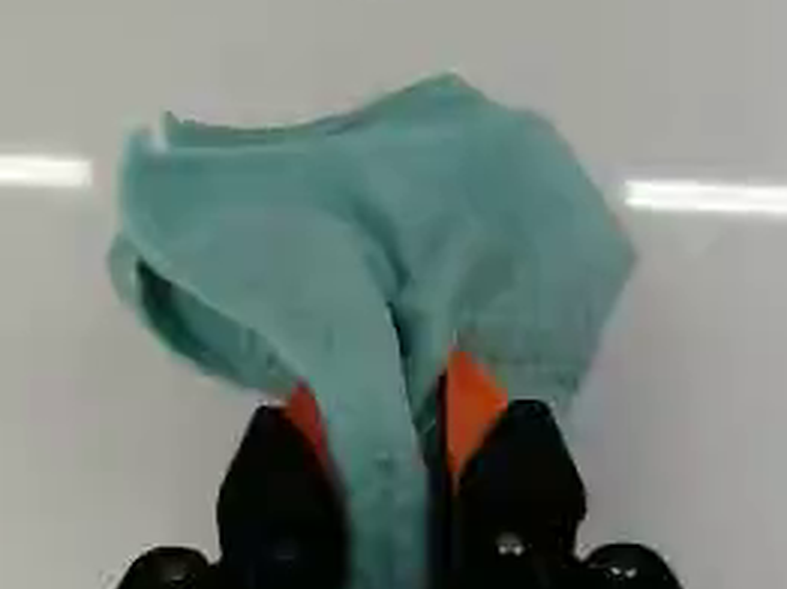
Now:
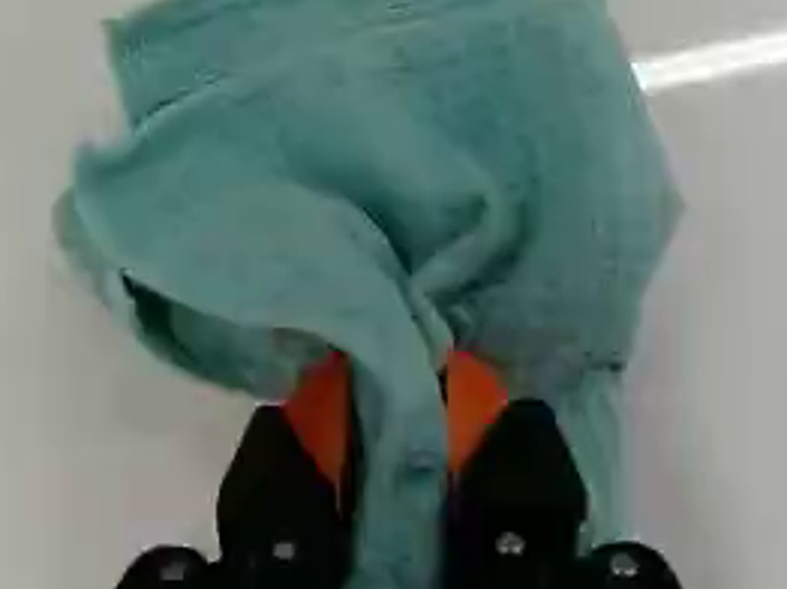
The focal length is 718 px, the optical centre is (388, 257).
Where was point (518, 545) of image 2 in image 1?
on the gripper
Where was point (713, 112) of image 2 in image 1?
out of view
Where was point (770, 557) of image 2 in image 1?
out of view
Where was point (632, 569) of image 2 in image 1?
on the gripper
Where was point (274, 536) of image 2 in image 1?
on the gripper
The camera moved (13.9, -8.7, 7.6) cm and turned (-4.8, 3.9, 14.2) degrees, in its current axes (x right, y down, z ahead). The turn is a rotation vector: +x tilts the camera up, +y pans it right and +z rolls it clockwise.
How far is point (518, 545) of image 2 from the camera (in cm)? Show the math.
Match in image 1: it moves with the camera, so can't triangulate
Depth by eye ≈ 11.4 cm
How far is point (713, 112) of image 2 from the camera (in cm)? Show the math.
Match in image 1: out of view, so can't triangulate
Depth by eye ≈ 23.1 cm
